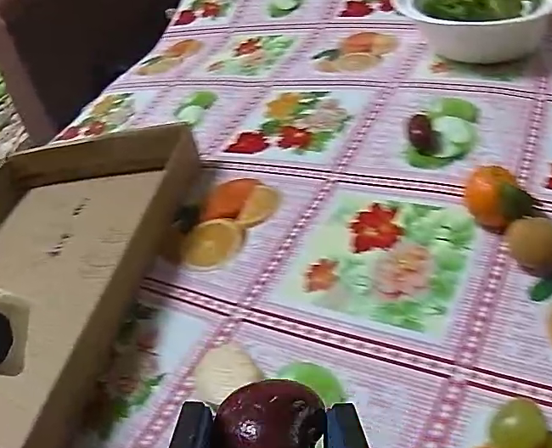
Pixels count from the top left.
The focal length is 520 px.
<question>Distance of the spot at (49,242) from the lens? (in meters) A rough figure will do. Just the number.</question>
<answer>0.38</answer>
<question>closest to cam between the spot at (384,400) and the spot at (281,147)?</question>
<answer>spot at (384,400)</answer>
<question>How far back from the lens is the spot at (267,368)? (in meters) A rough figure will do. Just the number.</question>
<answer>0.25</answer>
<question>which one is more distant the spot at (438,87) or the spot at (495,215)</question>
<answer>spot at (438,87)</answer>
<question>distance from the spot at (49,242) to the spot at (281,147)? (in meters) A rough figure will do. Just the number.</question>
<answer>0.19</answer>
